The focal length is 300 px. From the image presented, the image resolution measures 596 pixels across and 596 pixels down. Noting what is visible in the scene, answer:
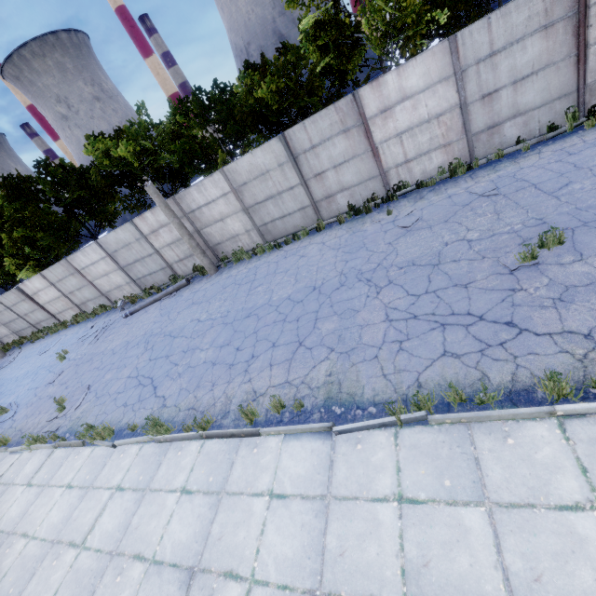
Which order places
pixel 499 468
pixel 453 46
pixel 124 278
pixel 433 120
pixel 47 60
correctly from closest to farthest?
pixel 499 468, pixel 453 46, pixel 433 120, pixel 124 278, pixel 47 60

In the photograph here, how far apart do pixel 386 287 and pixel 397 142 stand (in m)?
6.19

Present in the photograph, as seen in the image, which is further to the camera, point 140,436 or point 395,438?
point 140,436

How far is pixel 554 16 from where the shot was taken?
25.8 feet

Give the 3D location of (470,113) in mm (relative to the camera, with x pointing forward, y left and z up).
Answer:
(9492, -5503, 5888)

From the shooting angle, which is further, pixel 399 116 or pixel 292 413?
pixel 399 116

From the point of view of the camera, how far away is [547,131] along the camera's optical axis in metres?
9.37

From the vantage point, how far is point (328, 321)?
7387 millimetres

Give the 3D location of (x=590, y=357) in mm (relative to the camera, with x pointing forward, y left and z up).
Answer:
(4066, -3997, -807)

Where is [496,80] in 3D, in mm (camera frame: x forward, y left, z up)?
(8891, -5932, 6487)

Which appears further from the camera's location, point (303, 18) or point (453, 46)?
point (303, 18)

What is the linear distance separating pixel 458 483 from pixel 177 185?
22336 millimetres

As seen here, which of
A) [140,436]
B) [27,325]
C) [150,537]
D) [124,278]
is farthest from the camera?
[27,325]

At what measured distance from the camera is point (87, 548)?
220 inches

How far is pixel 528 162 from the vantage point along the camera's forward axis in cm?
866

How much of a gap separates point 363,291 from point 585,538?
547 centimetres

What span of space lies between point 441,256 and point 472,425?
4.31 m

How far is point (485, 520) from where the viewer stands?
10.9ft

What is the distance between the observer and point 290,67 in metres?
11.8

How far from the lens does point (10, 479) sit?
8.80 metres

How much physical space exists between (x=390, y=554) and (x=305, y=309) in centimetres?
555

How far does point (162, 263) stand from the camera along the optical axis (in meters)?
16.1

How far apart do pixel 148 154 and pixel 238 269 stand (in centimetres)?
1064
